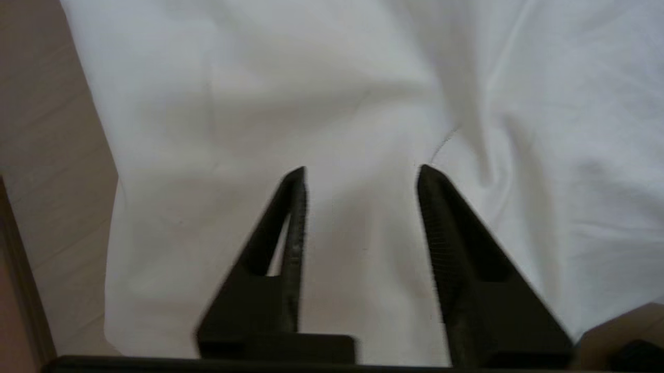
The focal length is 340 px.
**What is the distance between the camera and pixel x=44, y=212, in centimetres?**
83.0 centimetres.

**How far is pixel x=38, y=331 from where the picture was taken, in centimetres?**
73.0 centimetres.

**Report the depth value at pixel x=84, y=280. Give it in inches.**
30.0 inches.

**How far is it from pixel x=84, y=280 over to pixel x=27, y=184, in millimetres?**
330 millimetres.

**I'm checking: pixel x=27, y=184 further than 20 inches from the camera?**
Yes.

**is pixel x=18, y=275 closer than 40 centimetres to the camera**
No.

